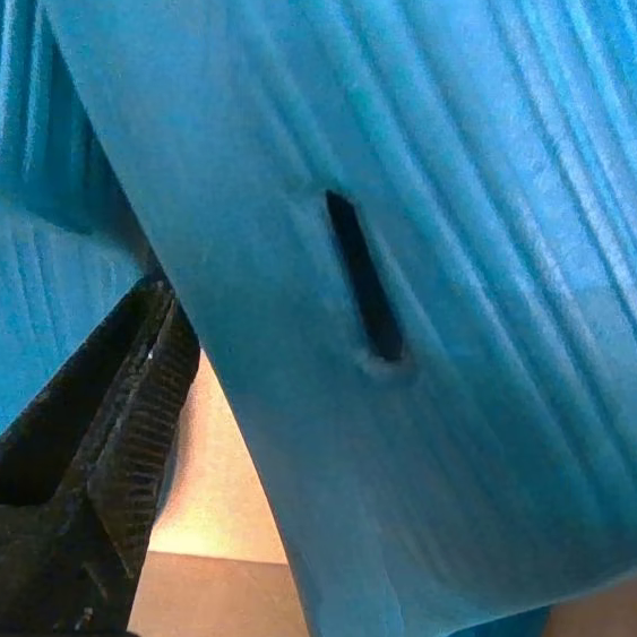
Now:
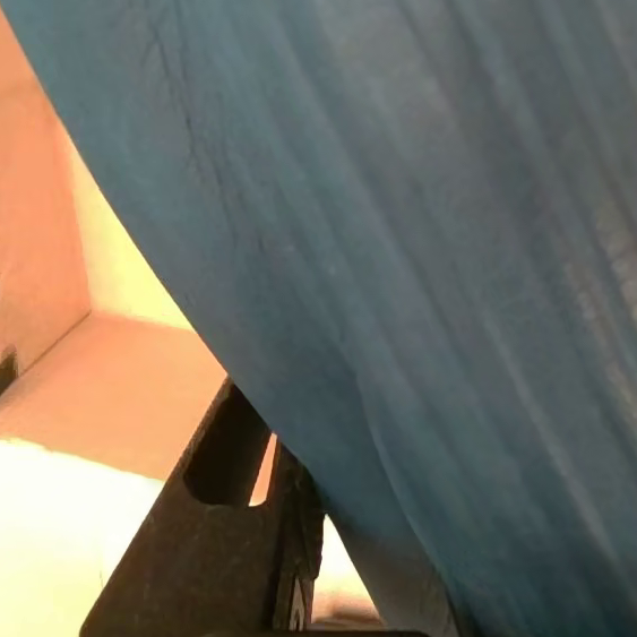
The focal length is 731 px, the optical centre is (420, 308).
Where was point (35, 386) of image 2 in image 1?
out of view
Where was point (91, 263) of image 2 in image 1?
out of view
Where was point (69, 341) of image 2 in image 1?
out of view
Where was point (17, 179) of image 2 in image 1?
out of view
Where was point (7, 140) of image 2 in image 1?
out of view
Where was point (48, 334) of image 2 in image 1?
out of view
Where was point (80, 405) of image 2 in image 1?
out of view
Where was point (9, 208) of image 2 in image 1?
out of view
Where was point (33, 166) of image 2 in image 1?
out of view
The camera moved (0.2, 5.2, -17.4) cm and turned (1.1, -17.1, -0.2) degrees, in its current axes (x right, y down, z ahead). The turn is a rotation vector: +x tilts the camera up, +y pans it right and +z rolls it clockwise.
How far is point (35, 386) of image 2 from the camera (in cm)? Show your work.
Same point in image 1: out of view, so can't triangulate
Estimated depth ~ 35.3 cm
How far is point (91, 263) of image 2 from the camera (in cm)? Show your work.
Same point in image 1: out of view, so can't triangulate
Estimated depth ~ 38.0 cm
